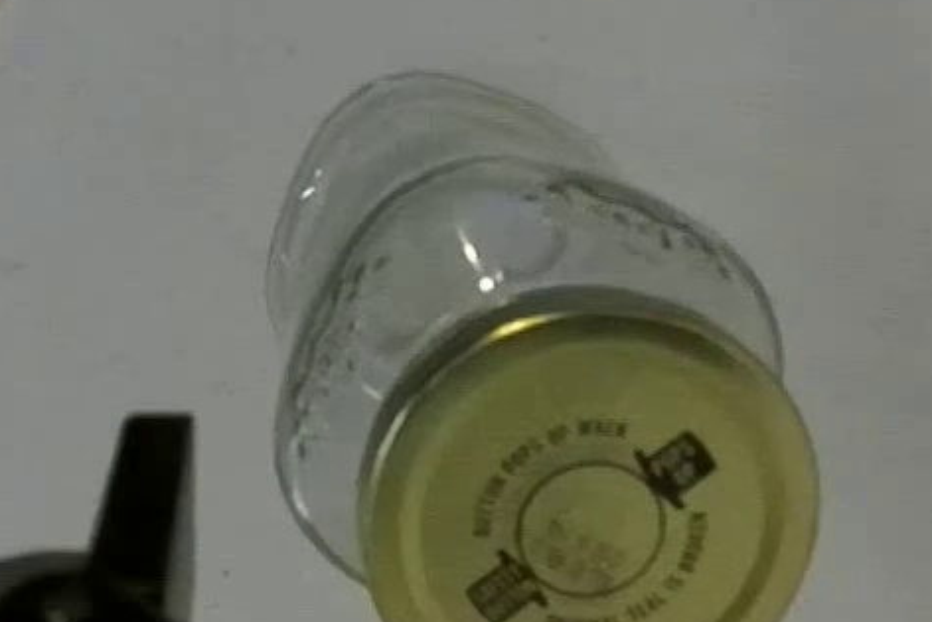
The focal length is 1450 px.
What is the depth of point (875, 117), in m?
0.371
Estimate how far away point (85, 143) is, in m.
0.362
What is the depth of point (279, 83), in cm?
36.1
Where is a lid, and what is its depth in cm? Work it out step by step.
Location: (589, 466)
Opposite edges: (362, 513), (816, 513)
Span in pixels = 816 − 362 = 454 px
Physical span ≈ 6.3 cm
Distance = focal length × physical span / span in pixels = 1450 × 6.3 / 454 = 20.1 cm
